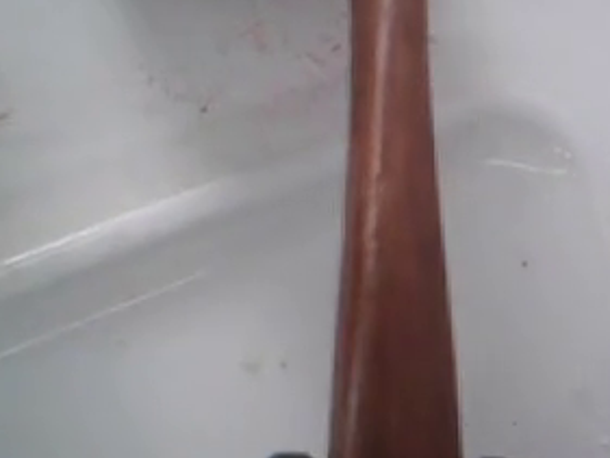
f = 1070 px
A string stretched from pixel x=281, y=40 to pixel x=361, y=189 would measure 142 mm.
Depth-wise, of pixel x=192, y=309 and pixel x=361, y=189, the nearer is pixel x=361, y=189.
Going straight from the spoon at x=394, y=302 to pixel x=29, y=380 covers 135 mm.
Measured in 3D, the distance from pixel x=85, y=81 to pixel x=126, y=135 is 14 mm.
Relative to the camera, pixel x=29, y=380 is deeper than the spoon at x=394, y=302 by 115 mm.
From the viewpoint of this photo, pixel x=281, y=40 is 250 mm away.
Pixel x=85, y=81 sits 235 mm from the camera.
